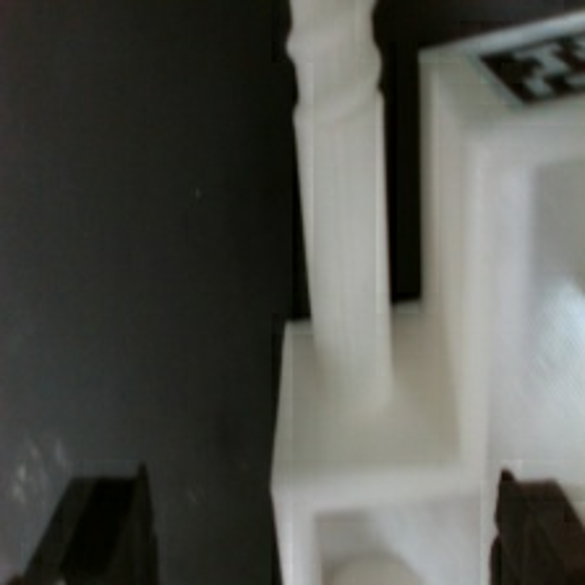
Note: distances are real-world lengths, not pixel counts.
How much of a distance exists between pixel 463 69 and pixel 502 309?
3.3 centimetres

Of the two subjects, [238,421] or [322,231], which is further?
[238,421]

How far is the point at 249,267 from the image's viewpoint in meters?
0.094

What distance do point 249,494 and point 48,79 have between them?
2.86 inches

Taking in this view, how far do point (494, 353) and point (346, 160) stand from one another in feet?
0.159

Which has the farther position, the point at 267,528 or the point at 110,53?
the point at 267,528

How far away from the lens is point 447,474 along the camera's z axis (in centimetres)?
7.4

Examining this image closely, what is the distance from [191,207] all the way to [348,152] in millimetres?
38

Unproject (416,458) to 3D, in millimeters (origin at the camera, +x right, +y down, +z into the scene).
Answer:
(22, 18, 76)

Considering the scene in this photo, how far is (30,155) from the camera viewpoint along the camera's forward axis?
91 mm

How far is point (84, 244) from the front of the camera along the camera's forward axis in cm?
9.5

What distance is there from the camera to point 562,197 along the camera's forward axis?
0.279 feet

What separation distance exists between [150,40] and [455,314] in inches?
2.85

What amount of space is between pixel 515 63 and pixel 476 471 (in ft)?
0.186

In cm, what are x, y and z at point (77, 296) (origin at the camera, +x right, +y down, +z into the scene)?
(-5.3, 0.1, 9.9)

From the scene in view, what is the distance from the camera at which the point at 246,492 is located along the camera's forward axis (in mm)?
112

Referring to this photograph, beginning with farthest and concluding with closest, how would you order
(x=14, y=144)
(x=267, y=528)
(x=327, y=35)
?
(x=267, y=528) > (x=14, y=144) > (x=327, y=35)

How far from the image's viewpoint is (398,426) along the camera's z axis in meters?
0.080

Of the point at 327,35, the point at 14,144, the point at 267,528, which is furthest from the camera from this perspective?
the point at 267,528

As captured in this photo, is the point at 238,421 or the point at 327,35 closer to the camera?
the point at 327,35

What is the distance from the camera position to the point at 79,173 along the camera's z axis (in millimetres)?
91

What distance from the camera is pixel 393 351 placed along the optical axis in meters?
0.090

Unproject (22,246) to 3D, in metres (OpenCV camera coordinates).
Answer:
(-0.064, -0.005, 0.097)
